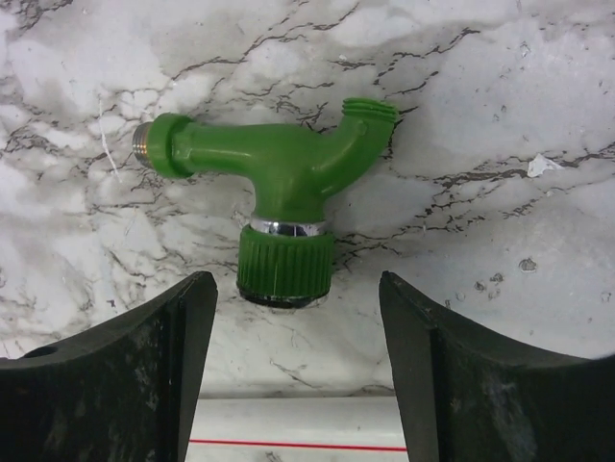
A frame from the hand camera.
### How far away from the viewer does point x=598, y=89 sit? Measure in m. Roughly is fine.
0.12

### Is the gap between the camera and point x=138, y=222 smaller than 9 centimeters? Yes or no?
No.

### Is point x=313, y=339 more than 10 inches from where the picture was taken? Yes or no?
No.

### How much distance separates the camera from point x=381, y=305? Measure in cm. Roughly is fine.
15

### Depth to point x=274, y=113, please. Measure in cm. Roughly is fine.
16

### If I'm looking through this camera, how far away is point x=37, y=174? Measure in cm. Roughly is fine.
21

